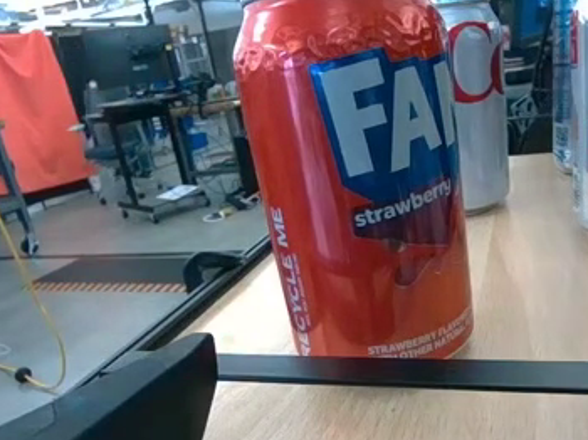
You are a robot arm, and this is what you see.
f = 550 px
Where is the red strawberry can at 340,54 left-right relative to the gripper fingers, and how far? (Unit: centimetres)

left: 2.0cm

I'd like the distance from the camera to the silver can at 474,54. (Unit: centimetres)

34.3cm

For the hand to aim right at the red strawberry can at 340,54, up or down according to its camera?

up

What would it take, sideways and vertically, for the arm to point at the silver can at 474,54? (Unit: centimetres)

right: 5.3cm, then up: 6.3cm

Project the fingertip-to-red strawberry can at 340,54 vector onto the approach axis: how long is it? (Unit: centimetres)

8.1cm

